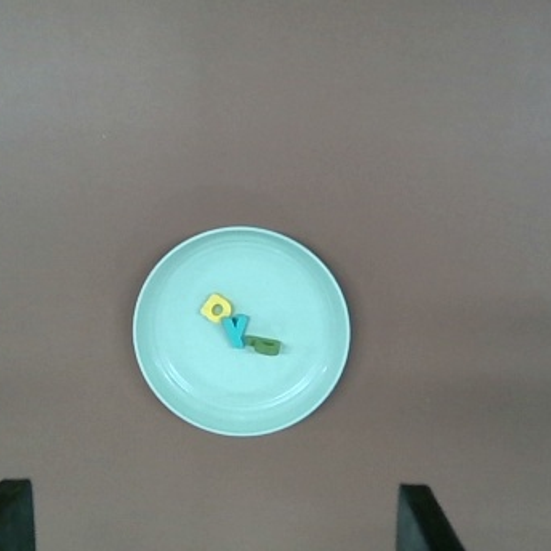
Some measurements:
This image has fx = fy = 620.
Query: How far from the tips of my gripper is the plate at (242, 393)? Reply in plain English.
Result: roughly 0.441 metres
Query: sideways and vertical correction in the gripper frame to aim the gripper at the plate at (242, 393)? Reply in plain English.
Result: It's 0.004 metres left and 0.108 metres down.
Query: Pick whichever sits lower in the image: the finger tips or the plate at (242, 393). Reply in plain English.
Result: The finger tips are lower in the image.
